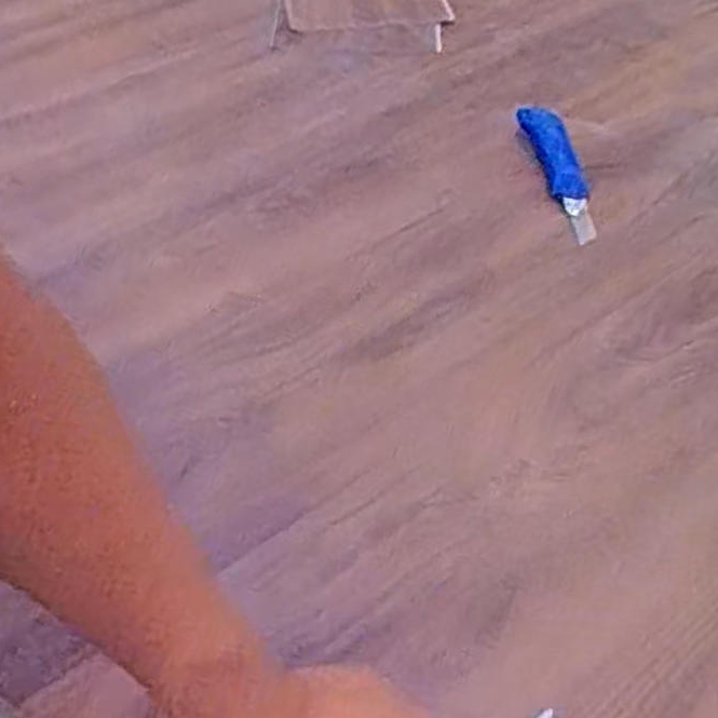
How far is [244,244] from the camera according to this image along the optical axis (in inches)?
28.75

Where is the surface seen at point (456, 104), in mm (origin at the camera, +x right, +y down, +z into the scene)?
(97, -253, 855)

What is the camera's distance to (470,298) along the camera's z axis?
0.69 metres

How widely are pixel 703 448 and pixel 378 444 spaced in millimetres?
220

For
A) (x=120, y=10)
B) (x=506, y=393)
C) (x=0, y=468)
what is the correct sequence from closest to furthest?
(x=0, y=468) < (x=506, y=393) < (x=120, y=10)

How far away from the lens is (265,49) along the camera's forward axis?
944 millimetres

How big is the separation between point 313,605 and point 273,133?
0.47m

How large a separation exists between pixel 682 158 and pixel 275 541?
51.7cm

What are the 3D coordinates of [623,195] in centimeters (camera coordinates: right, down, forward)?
(23.3, -14.4, 75.6)

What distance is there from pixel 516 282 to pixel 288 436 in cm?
23.7

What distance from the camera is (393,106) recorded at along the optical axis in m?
0.85

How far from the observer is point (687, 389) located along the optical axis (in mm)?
612

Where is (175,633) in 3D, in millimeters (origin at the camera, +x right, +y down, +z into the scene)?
(-71, 106, 337)

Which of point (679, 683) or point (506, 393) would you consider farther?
point (506, 393)

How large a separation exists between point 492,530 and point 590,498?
0.07 m

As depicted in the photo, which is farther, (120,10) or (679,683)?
(120,10)

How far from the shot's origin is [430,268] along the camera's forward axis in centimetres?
70.7

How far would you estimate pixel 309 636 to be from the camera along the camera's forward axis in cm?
49.9

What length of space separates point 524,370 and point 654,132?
325 millimetres

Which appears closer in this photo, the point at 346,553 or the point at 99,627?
the point at 99,627

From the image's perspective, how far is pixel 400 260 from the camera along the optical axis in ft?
2.32

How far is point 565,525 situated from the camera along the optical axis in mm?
548

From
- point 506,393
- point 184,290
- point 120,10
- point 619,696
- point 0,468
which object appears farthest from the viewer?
point 120,10
